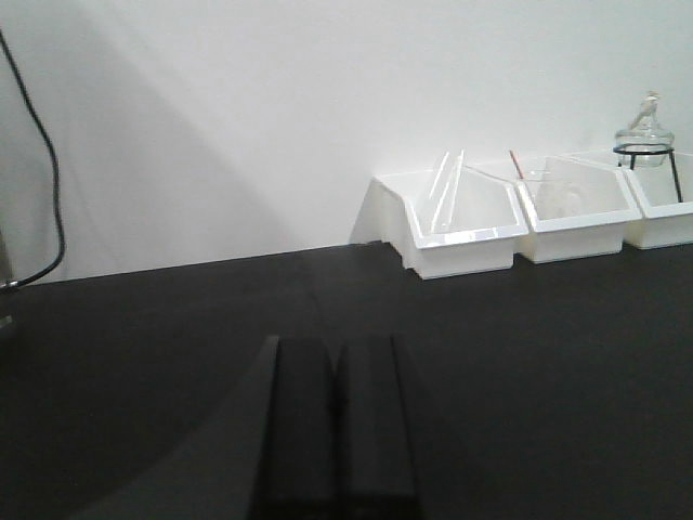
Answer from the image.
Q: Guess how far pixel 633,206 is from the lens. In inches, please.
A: around 28 inches
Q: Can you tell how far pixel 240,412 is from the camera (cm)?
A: around 9 centimetres
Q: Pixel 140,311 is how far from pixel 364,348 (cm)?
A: around 64 centimetres
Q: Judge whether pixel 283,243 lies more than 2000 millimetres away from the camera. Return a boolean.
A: false
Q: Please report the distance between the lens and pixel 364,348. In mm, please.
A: around 107 millimetres
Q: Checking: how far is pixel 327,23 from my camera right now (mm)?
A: around 799 millimetres
